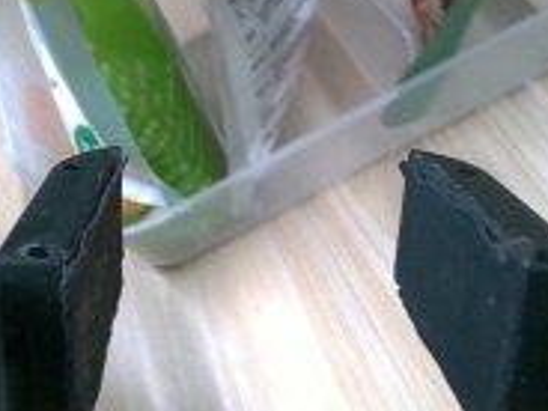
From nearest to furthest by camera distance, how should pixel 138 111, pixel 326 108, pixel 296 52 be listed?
pixel 138 111
pixel 296 52
pixel 326 108

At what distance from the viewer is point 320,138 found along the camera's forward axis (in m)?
0.24

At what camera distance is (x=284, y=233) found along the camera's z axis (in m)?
0.28

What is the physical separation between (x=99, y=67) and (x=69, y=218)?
0.13 m

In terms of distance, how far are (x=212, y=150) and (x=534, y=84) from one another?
0.463ft

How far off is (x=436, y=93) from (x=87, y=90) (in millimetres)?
133

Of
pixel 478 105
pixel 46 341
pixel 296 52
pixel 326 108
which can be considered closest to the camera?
pixel 46 341

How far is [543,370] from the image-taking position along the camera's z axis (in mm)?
80

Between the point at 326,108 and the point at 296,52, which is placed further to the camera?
the point at 326,108

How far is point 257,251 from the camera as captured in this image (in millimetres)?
281

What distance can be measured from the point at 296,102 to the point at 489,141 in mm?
89

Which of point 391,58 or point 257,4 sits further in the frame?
point 391,58

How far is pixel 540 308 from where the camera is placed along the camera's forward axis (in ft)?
0.25

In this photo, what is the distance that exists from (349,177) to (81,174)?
8.13 inches

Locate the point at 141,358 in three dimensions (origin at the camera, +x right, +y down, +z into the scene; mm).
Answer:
(-56, 64, 271)

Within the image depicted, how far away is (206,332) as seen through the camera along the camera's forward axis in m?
0.27

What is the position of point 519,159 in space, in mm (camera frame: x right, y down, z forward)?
(97, -19, 272)

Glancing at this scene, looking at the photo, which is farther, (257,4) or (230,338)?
(230,338)

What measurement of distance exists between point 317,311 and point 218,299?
4.2cm

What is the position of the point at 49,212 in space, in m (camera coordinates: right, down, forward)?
(-0.028, 0.001, 0.079)

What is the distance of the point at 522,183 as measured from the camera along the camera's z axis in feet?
0.87

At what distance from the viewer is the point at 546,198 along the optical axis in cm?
26.2

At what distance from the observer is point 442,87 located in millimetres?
253
